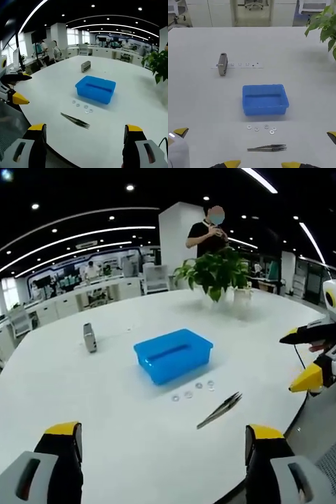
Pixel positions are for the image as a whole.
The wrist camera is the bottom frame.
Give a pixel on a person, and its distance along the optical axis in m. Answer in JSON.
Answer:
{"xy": [211, 232], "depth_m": 1.251}

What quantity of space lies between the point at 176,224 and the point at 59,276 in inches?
163.39

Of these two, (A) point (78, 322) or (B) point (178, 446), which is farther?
(A) point (78, 322)

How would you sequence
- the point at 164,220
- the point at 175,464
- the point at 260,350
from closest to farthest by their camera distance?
the point at 175,464 → the point at 260,350 → the point at 164,220

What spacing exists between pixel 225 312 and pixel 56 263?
596.4 centimetres

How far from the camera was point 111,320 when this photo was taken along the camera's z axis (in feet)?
2.317

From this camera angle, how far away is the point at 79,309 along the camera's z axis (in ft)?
7.708

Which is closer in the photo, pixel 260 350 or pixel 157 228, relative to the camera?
pixel 260 350

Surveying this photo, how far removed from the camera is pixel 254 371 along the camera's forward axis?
1.100ft

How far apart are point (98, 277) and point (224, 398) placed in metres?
5.359

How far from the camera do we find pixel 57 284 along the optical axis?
4.042 meters

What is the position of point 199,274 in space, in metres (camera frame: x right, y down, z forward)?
(0.151, -0.302, 0.692)

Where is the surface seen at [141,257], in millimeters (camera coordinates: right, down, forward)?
(-924, -2816, 4844)

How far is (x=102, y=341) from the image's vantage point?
52.1 cm

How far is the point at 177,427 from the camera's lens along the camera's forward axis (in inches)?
8.91

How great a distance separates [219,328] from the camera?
0.566 m

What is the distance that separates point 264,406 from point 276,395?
0.052 m

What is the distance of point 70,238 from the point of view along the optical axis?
3145mm
